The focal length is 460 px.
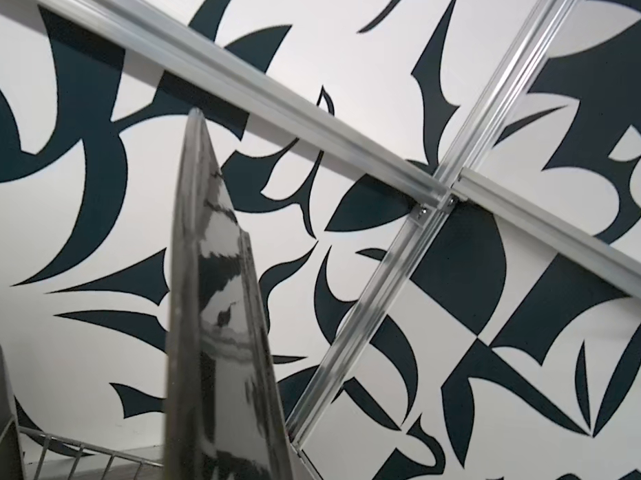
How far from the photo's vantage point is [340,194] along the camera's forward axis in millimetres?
571

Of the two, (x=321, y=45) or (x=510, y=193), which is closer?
(x=321, y=45)

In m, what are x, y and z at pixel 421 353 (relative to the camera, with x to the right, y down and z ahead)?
(0.139, 0.155, 0.654)

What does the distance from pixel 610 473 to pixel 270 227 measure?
0.444 m

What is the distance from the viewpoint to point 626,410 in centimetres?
49.5

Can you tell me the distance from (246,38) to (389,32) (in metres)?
0.162

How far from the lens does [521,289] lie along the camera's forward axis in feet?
1.930

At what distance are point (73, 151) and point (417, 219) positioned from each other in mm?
450

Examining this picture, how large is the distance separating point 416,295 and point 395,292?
3.4cm

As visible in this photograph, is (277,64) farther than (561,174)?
No

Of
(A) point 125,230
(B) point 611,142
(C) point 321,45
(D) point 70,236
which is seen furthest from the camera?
(B) point 611,142

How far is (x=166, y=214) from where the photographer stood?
43.7cm

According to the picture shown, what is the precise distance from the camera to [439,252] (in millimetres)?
668

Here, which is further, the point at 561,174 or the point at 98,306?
the point at 561,174

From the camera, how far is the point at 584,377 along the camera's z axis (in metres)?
0.525

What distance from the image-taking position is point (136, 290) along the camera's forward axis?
0.452m

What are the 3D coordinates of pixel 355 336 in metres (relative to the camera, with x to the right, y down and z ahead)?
(0.050, 0.144, 0.706)

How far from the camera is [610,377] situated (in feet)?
1.674

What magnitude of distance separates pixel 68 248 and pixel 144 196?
78 mm

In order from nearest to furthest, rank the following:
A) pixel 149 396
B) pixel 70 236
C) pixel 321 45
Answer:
pixel 70 236
pixel 321 45
pixel 149 396

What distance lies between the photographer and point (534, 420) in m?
0.546

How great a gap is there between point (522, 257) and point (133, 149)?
0.464 meters

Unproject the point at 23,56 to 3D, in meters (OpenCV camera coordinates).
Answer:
(-0.201, -0.114, 0.315)
